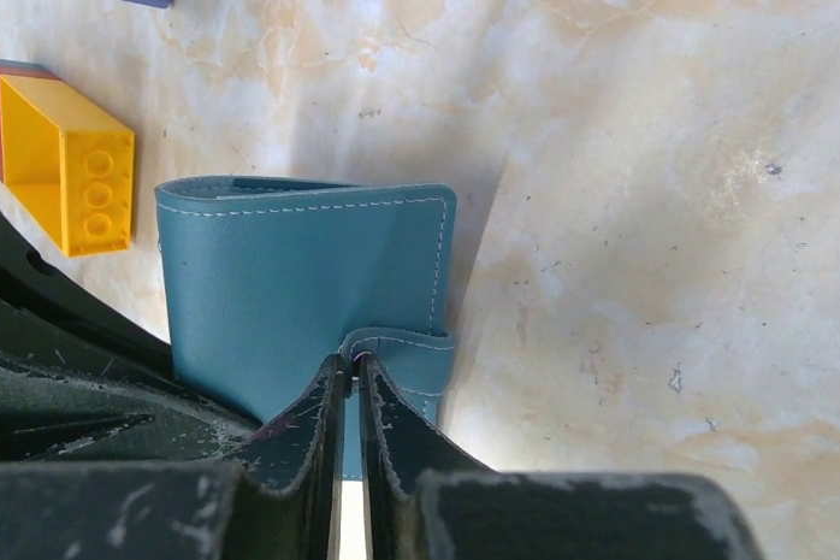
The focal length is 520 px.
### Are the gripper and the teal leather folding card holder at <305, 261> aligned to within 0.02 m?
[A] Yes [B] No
[B] No

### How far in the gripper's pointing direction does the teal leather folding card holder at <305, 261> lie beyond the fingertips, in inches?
0.5 in.

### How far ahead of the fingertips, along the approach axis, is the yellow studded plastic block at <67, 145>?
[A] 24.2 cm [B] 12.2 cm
[B] 12.2 cm

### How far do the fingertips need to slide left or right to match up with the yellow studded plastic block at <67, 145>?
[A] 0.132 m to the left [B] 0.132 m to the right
[A] 0.132 m to the left

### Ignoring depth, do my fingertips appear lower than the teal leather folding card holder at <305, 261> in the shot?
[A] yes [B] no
[A] yes

